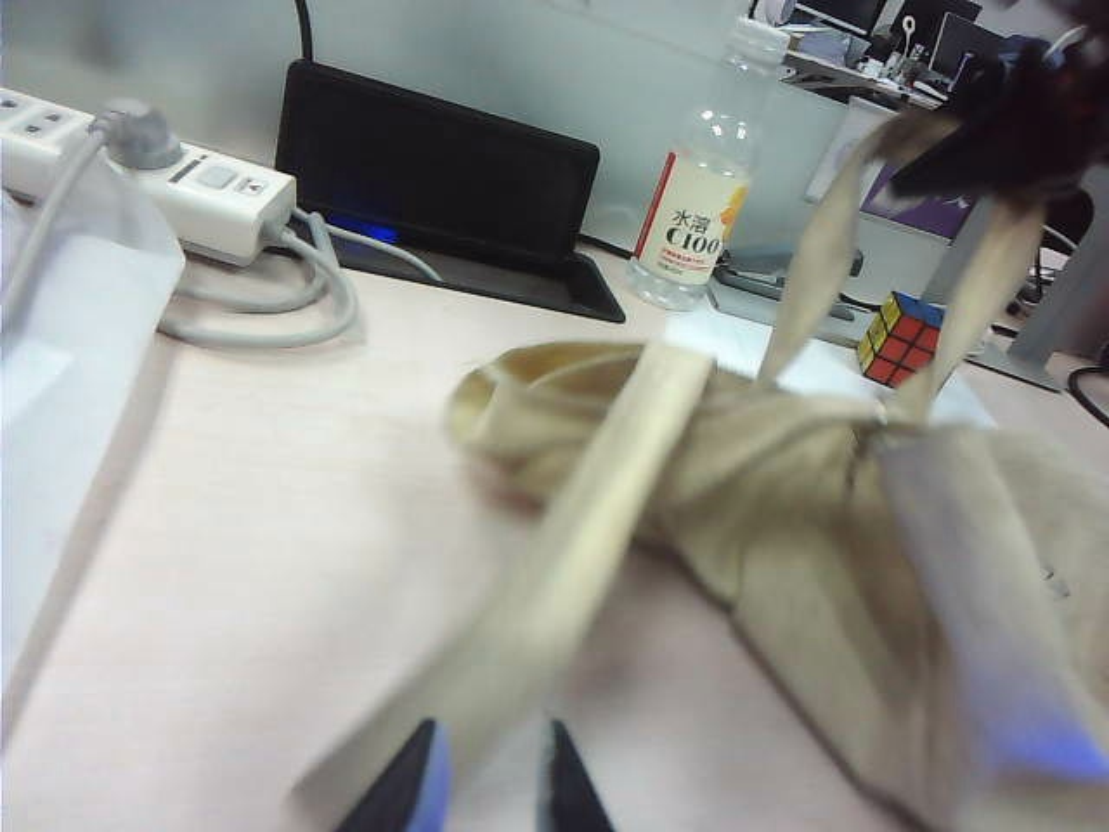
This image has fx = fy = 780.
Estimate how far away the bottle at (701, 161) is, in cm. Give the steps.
True size ≈ 6.1 cm
Opposite edges: (671, 150), (749, 178)
Apparent size = √((749 − 671)² + (178 − 150)²) = 83 px
Depth = focal length × true size ÷ apparent size = 780 × 6.1 ÷ 83 = 57.3 cm
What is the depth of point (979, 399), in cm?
67.4
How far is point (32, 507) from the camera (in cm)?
25.4
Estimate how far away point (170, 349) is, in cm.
36.9
